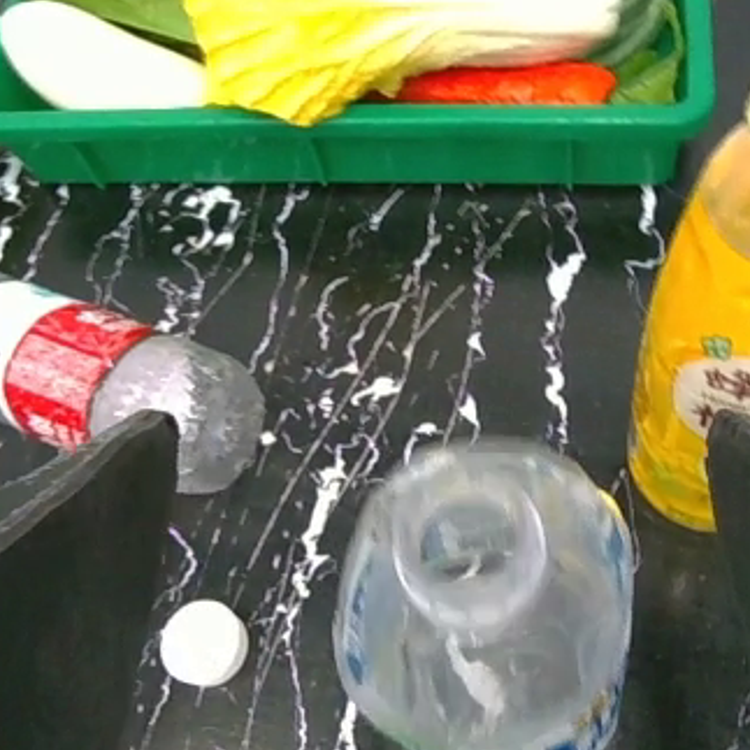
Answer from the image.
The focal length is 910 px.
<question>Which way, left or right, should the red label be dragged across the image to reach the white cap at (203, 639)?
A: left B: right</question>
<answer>B: right</answer>
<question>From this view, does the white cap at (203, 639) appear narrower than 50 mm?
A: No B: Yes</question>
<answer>B: Yes</answer>
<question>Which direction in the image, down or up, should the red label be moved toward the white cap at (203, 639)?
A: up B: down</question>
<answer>B: down</answer>
